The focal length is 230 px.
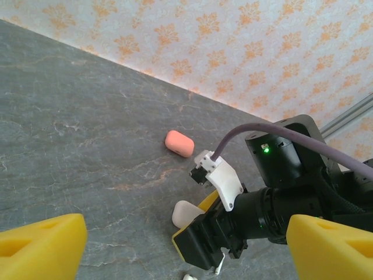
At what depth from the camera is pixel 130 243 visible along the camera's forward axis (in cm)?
30.6

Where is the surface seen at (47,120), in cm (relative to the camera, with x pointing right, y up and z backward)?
(-21.1, 3.1, -35.2)

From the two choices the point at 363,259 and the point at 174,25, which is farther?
the point at 174,25

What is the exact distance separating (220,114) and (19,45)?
18.16 inches

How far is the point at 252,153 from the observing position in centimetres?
24.7

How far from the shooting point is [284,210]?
238 millimetres

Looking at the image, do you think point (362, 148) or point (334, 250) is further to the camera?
point (362, 148)

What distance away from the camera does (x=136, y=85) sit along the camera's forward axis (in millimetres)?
516

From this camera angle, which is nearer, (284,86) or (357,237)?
(357,237)

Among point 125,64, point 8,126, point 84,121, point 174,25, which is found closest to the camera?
point 8,126

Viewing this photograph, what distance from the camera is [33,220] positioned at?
26.7 centimetres

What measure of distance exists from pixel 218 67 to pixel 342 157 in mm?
490

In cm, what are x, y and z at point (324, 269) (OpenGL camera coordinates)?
(4.4, -4.0, -7.1)

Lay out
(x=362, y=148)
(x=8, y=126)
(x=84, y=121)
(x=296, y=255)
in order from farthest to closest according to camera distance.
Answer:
(x=362, y=148) → (x=84, y=121) → (x=8, y=126) → (x=296, y=255)

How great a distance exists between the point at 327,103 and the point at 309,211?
685 millimetres

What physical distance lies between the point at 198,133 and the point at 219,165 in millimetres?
233

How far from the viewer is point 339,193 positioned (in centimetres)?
20.4

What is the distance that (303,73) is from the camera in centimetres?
65.5

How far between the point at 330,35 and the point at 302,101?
222 mm

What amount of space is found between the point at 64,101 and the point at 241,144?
411mm

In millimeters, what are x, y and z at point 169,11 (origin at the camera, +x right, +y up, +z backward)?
(-30, 272, -482)

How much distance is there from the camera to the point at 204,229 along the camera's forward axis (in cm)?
27.0

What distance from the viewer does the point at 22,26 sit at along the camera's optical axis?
46.3 cm
